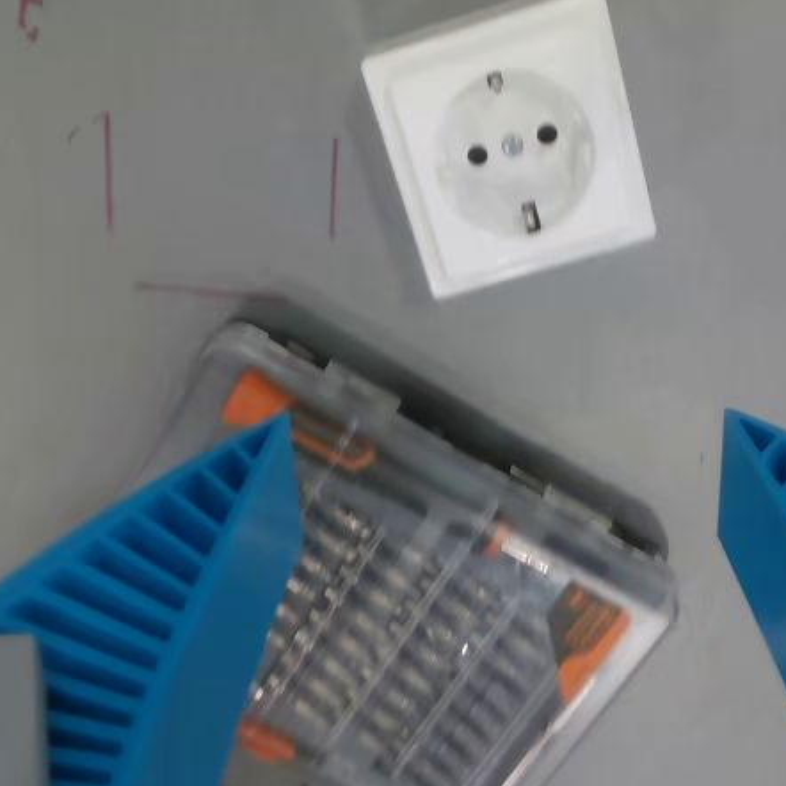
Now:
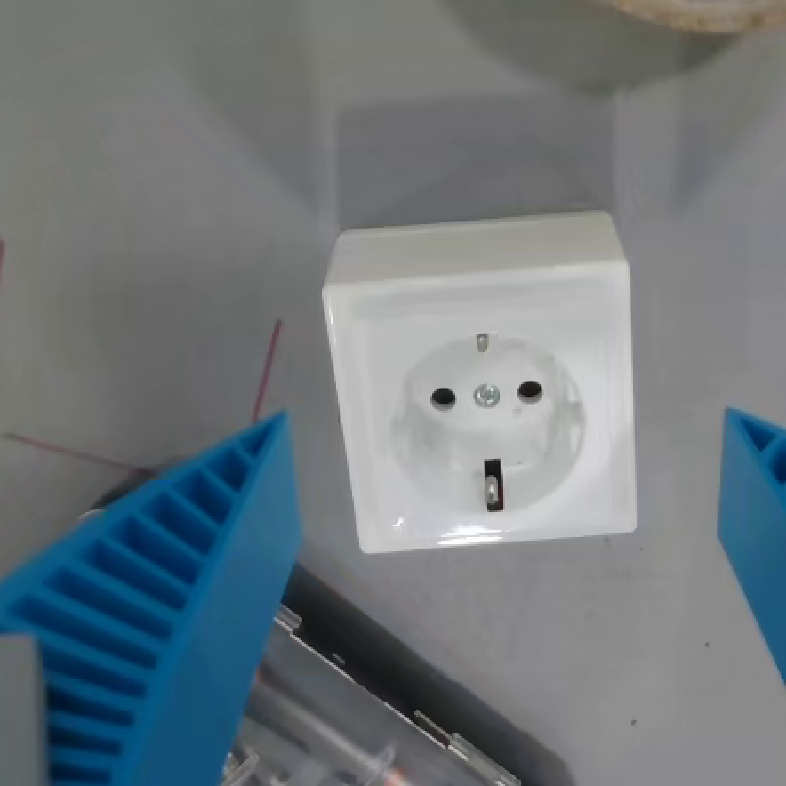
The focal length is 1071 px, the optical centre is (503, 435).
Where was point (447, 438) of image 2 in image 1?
[487, 190]
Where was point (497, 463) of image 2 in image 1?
[531, 204]
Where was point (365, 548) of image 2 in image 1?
[437, 292]
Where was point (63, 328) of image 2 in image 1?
[165, 179]
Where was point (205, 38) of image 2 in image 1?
out of view
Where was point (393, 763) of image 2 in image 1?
[497, 517]
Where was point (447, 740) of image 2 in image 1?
[541, 490]
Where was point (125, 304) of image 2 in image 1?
[210, 149]
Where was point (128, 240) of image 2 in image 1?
[204, 92]
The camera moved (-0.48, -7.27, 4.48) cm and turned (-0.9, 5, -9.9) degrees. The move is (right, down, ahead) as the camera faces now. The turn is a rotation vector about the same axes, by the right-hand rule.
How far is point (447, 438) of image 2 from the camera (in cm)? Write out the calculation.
In image 1: (487, 190)
Lens distortion: small
Without the rotation = (487, 190) rotated by (0.9, -5, 9.9) degrees = (438, 164)
Shift in y = 164 - 438 = -274 px
Pixels from centre = 164 - 435 = -271 px
Depth = (focal length * move down - pixels from centre * move ahead) / shift = (1071 * (-7.27) - (-271) * 4.48) / (-274) = (-7786.17 - (-1214.08)) / (-274) = -6572.09 / (-274) = 24.0 cm
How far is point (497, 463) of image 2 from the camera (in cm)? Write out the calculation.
In image 1: (531, 204)
Lens distortion: small
Without the rotation = (531, 204) rotated by (0.9, -5, 9.9) degrees = (479, 187)
Shift in y = 187 - 463 = -276 px
Pixels from centre = 187 - 435 = -248 px
Depth = (focal length * move down - pixels from centre * move ahead) / shift = (1071 * (-7.27) - (-248) * 4.48) / (-276) = (-7786.17 - (-1111.04)) / (-276) = -6675.13 / (-276) = 24.2 cm
